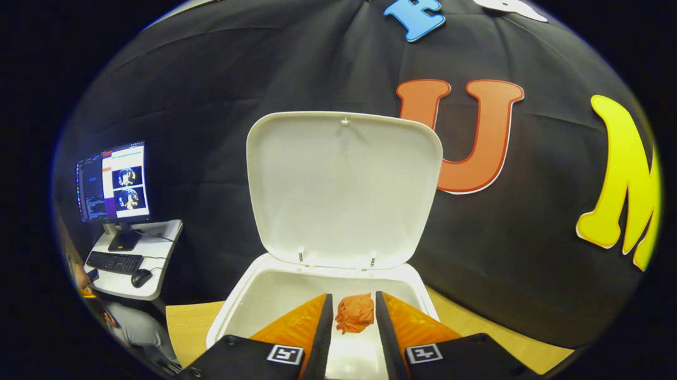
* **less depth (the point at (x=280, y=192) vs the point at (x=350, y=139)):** point at (x=350, y=139)
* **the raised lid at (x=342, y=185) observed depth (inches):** 8.6
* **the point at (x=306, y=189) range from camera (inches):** 8.8
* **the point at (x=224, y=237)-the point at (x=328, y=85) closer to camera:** point at (x=328, y=85)
